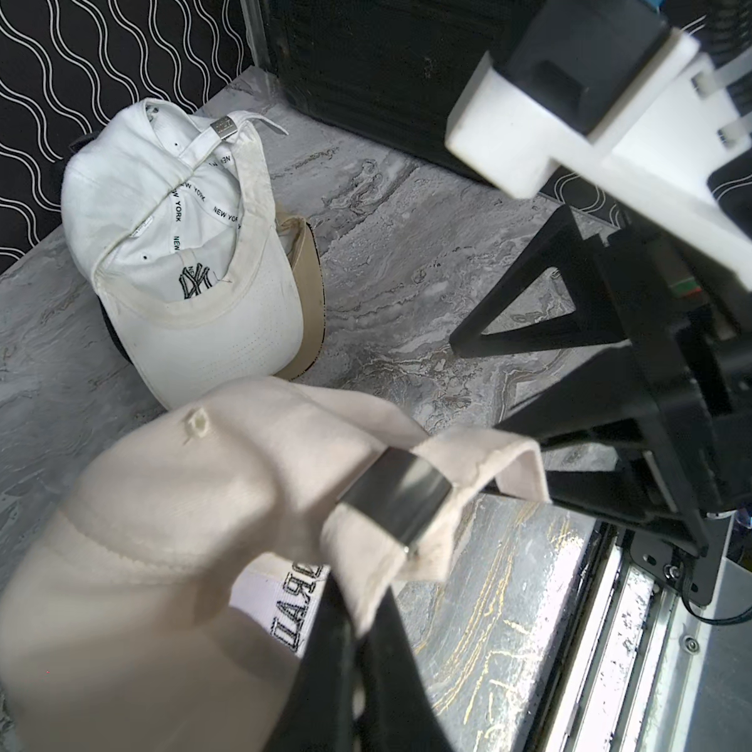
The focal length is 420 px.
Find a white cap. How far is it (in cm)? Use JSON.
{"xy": [167, 199], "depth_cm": 37.1}
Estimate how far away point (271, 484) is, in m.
0.113
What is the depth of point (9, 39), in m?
0.443
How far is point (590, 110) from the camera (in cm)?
11.3
